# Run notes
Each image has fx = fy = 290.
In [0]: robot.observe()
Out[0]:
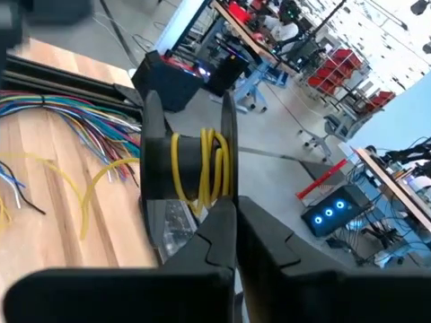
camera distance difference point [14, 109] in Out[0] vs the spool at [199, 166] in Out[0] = 0.3m.
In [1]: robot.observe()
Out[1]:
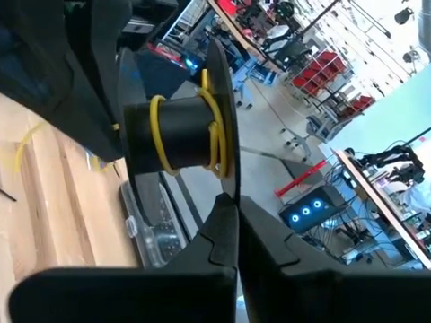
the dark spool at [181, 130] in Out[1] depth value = 0.1m.
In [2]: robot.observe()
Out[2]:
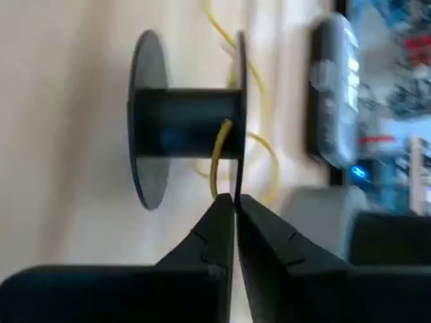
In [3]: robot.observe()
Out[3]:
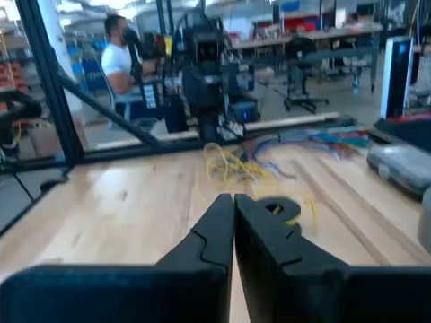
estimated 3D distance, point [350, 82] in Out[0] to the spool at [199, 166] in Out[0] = 5.1m.
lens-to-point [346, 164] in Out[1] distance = 2.6m.
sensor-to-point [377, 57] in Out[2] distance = 4.2m.
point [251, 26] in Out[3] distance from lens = 4.2m.
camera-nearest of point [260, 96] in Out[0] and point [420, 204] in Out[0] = Point [420, 204] in Out[0].
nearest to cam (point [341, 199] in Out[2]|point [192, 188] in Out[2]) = Point [192, 188] in Out[2].
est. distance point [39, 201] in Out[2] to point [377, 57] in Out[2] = 4.9m.
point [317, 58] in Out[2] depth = 0.3m.
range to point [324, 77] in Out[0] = 4.7m.
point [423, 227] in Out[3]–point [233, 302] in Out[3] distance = 0.2m.
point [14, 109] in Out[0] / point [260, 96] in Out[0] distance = 4.1m.
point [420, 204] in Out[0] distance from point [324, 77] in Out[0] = 2.8m.
